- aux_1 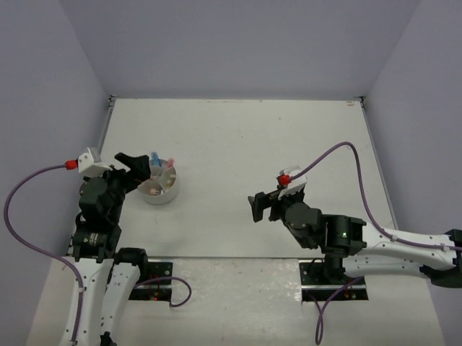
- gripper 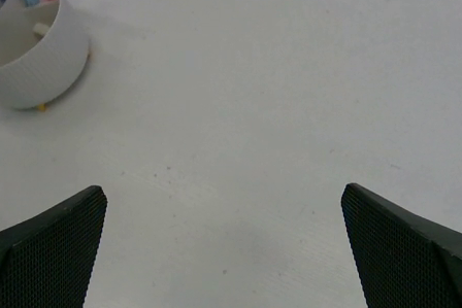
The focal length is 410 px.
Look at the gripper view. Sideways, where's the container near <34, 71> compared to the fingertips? left: 202 mm
